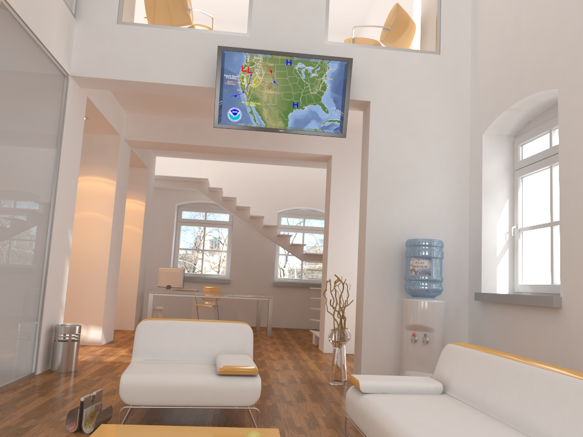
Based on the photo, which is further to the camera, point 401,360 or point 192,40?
point 192,40

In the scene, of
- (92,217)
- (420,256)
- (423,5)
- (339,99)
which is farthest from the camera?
(92,217)

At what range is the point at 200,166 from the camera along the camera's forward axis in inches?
465

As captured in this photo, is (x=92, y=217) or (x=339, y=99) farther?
(x=92, y=217)

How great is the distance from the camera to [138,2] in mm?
5529

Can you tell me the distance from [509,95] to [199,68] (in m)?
3.11

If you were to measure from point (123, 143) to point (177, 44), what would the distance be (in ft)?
8.88

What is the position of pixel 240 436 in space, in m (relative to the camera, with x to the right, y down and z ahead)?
(-0.28, 1.18, 2.83)

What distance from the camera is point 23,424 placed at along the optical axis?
11.0 feet

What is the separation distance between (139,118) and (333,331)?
4570 millimetres

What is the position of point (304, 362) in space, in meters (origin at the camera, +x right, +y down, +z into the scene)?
(0.16, 1.84, 6.64)

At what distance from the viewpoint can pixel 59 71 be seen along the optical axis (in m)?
5.11

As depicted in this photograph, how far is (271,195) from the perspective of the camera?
1188 cm

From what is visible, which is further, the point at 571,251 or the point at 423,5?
the point at 423,5

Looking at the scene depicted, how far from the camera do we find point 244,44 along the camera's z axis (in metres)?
5.56

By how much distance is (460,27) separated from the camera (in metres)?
5.82

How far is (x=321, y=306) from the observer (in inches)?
321

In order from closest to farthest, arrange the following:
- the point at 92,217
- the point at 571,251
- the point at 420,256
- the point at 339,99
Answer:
the point at 571,251 < the point at 420,256 < the point at 339,99 < the point at 92,217

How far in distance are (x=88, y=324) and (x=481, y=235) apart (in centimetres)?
530

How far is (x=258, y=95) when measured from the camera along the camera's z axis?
5.35 meters

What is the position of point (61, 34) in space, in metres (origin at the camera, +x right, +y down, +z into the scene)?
(-2.23, -1.79, 5.05)

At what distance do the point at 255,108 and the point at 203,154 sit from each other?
4.99 m

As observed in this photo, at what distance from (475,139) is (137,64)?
365 centimetres
